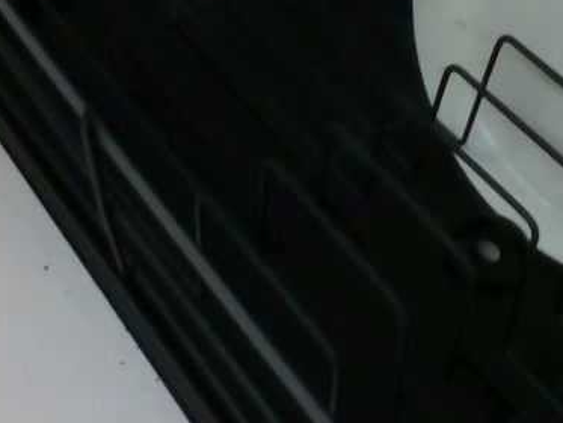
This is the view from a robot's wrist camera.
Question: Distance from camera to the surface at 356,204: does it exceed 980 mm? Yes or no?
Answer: No

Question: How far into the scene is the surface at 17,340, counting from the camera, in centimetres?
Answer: Approximately 36.4 cm

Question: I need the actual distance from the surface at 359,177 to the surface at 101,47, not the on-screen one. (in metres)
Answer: Approximately 0.137 m

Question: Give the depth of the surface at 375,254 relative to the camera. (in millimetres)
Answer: Approximately 387 mm

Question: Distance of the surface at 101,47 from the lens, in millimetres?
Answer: Approximately 435 mm

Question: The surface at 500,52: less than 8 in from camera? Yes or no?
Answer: No

